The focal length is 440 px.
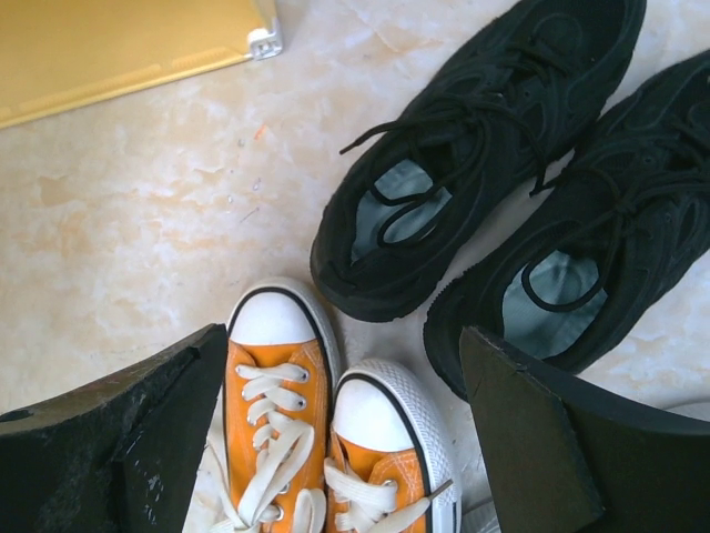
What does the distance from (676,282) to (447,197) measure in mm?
141

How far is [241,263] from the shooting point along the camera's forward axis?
347 millimetres

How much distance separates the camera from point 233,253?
349 mm

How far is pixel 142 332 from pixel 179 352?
280 millimetres

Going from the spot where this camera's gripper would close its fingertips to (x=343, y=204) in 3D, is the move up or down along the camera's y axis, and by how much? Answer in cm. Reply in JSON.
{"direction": "up", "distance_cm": 5.6}

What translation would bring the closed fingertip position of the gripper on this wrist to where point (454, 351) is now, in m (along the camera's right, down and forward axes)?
(0.062, 0.027, 0.106)

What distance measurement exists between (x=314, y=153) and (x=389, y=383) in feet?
0.62

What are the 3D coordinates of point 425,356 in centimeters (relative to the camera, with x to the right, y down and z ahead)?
(5.2, 6.3, 31.8)

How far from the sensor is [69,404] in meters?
0.08

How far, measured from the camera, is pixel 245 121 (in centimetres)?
35.7

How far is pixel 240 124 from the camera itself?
35.7 centimetres

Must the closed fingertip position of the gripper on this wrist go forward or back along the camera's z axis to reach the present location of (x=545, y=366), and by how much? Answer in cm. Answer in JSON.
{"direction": "back", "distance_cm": 5.0}

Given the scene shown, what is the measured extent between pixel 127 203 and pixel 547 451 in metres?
0.38

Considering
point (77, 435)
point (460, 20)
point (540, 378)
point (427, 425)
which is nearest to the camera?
point (77, 435)

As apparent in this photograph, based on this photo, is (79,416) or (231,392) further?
(231,392)

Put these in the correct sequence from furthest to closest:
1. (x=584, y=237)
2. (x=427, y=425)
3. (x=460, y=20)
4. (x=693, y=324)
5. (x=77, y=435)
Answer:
(x=460, y=20) → (x=693, y=324) → (x=427, y=425) → (x=584, y=237) → (x=77, y=435)

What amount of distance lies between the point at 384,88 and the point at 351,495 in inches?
11.38

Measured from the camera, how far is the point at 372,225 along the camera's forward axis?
0.24 meters

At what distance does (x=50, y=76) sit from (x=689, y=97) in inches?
19.40

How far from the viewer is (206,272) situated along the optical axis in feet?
1.15

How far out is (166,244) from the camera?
35.9 cm

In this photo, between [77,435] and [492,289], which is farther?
[492,289]

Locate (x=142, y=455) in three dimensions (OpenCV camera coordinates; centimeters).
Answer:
(-4.3, 3.8, 8.7)

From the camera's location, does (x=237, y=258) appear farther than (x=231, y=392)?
Yes

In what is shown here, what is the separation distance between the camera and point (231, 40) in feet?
1.19

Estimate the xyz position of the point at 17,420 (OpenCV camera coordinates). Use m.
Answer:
(-0.054, 0.024, 0.069)

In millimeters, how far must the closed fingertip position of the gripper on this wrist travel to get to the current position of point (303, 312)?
149
